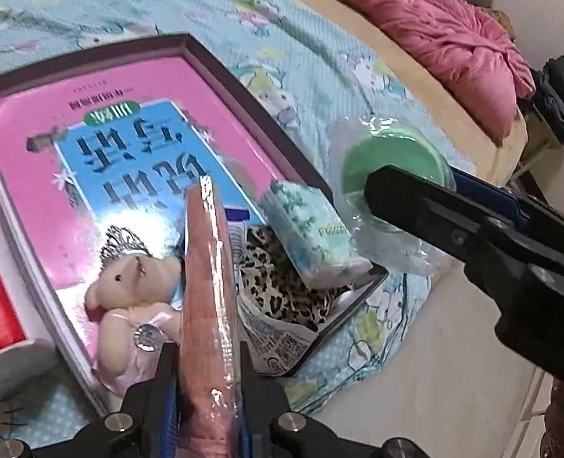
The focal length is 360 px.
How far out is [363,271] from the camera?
242 millimetres

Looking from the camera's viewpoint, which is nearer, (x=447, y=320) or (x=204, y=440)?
(x=204, y=440)

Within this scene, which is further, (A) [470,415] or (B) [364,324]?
(A) [470,415]

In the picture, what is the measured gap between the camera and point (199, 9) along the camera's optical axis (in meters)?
0.41

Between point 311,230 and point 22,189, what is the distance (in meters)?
0.20

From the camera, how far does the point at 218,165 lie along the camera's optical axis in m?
0.29

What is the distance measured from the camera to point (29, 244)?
0.19m

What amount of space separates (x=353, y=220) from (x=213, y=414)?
0.08 meters

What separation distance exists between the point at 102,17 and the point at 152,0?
86mm

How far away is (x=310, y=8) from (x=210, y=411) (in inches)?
25.84

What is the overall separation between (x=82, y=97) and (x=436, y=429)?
1148 millimetres

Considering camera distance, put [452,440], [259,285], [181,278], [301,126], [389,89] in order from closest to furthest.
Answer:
1. [181,278]
2. [259,285]
3. [301,126]
4. [389,89]
5. [452,440]

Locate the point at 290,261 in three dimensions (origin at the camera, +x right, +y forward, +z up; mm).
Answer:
(6, 248, -22)

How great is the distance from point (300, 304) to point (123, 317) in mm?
113

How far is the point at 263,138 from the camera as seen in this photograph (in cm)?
31.8

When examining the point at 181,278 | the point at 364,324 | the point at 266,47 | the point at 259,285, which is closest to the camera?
the point at 181,278

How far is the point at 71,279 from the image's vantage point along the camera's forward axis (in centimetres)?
19.5

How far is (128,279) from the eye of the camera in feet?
0.58

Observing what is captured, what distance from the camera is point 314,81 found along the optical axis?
40.6cm

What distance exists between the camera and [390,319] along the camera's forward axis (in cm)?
31.6

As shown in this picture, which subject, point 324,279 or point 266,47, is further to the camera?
point 266,47

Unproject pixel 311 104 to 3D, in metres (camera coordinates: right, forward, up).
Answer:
(0.038, 0.389, 0.141)

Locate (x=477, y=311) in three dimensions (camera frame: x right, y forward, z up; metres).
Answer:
(0.738, 1.156, -0.277)
